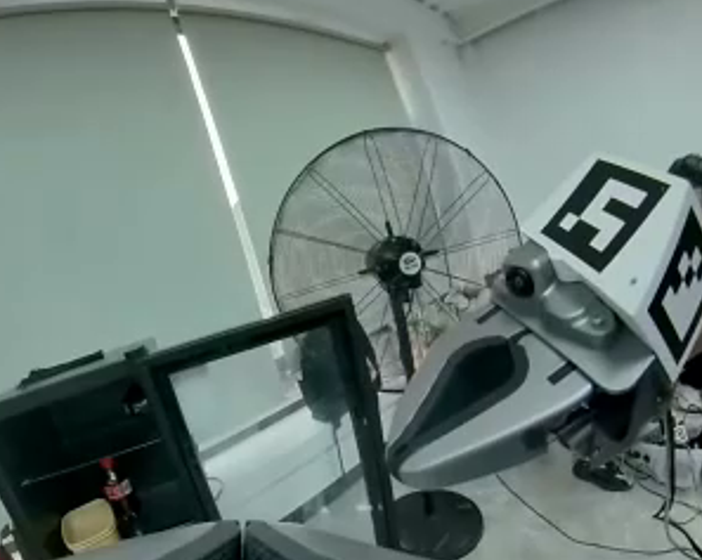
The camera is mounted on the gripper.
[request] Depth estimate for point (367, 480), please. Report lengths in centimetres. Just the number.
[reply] 64.7
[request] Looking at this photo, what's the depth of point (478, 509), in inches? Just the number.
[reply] 50.8
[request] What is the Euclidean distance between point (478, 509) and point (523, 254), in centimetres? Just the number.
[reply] 148.9
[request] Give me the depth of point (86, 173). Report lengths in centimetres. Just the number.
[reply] 113.3
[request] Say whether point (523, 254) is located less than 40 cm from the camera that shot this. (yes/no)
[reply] yes
